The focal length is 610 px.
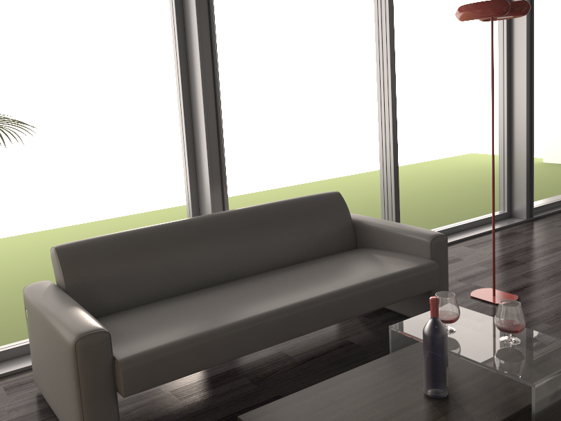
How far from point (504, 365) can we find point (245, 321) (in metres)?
1.03

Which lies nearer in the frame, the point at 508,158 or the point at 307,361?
the point at 307,361

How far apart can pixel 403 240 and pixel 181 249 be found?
126 cm

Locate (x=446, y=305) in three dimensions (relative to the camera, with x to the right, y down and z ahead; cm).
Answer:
(67, 38, 254)

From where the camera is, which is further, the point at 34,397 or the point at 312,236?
the point at 312,236

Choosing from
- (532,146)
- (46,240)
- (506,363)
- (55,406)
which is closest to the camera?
(506,363)

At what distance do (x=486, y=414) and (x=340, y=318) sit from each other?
911 mm

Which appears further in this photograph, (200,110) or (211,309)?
(200,110)

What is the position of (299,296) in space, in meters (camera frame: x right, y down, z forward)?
(0.09, 0.40, 2.89)

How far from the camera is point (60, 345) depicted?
7.87 feet

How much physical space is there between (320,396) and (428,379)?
1.30 ft

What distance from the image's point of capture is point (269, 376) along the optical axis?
304 cm

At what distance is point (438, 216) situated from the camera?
614cm

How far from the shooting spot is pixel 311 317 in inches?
112

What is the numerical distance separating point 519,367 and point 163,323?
1.42 metres

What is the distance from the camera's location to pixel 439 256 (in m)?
3.40

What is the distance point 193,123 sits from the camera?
12.4 ft

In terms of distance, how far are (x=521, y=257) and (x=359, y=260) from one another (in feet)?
6.08

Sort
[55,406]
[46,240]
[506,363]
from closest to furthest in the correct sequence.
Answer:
[506,363] → [55,406] → [46,240]

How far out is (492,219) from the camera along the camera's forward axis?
381cm

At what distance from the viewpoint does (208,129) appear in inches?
146

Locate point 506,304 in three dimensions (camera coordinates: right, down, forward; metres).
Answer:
(0.90, 0.37, 2.50)

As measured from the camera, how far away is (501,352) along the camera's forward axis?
2.39 metres
